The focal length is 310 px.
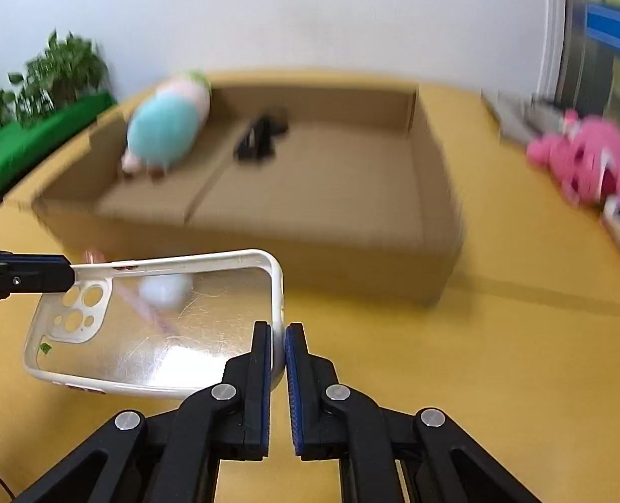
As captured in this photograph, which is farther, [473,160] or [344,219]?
[473,160]

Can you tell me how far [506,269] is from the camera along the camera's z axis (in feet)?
0.901

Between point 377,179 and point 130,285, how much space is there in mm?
306

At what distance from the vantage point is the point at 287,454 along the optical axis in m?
0.167

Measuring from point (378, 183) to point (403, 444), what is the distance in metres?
0.330

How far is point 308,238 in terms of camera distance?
0.204m

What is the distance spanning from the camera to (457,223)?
0.198 meters

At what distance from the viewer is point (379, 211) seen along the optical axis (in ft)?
1.072

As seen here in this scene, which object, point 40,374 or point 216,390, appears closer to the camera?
point 216,390

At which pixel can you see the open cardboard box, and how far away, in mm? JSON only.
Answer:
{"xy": [317, 195], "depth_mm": 346}

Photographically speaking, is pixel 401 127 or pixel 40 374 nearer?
pixel 40 374

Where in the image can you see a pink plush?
[589, 160]

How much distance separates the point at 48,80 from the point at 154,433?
4.247ft

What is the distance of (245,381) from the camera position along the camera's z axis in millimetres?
84

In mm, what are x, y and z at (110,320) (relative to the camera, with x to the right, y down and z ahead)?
(-102, 37, 133)

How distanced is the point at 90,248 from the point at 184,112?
221 millimetres

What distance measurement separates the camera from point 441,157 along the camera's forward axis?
25.6 cm

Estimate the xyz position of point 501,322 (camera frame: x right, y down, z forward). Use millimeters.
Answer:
(172, 62, 231)

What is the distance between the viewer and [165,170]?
39.0 centimetres
